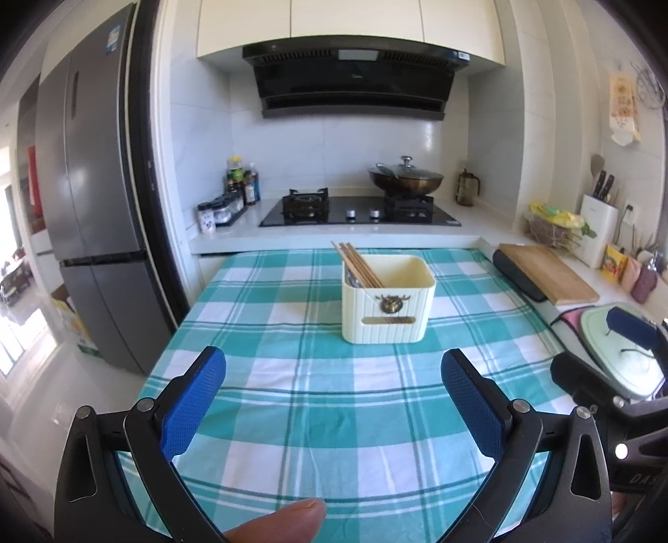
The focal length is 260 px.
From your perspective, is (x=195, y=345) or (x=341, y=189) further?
(x=341, y=189)

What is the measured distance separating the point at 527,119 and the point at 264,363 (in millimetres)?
1155

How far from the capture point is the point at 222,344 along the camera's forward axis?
0.457 meters

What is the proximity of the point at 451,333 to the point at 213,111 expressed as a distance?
1.198m

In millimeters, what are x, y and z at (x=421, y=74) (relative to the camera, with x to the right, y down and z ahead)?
(386, -872, 811)

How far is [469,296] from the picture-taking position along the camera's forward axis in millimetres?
580

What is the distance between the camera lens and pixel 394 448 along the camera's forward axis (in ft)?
0.927

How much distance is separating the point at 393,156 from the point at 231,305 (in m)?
1.061

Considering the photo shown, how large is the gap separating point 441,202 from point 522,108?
0.650 metres

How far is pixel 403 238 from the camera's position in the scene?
791 mm

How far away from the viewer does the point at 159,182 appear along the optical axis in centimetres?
62.9

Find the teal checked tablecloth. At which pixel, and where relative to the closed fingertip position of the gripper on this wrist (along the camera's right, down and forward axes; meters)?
(292, 418), offset (-0.057, 0.170, 0.200)

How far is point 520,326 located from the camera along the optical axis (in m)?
0.462

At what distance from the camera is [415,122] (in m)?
1.086

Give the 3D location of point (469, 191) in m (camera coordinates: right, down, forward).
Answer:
(0.696, -0.431, 1.116)

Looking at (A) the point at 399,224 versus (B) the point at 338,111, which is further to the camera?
(B) the point at 338,111

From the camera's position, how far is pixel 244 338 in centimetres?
47.8

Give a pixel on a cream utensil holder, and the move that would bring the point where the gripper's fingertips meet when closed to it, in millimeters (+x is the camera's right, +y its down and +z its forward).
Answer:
(388,305), offset (92, 12, 283)

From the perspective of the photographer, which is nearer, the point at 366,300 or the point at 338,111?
the point at 366,300
